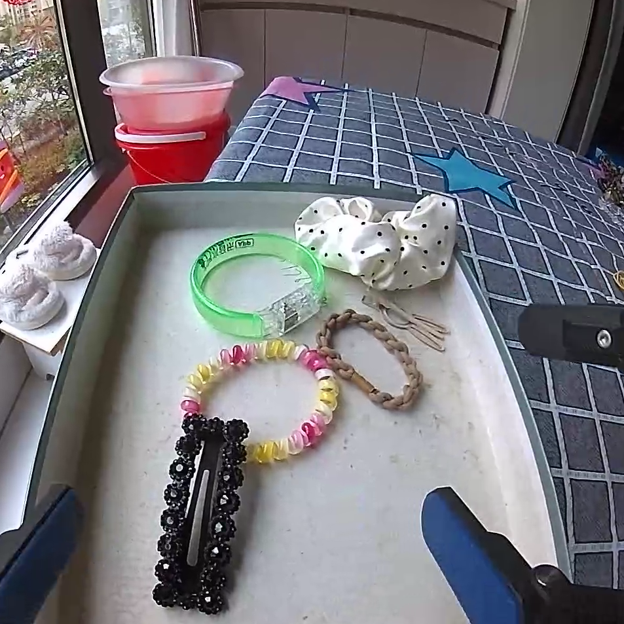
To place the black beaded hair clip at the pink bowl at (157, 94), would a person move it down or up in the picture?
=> up
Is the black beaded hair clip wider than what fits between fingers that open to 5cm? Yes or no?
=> no
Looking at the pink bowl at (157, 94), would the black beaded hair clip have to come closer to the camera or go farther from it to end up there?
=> farther
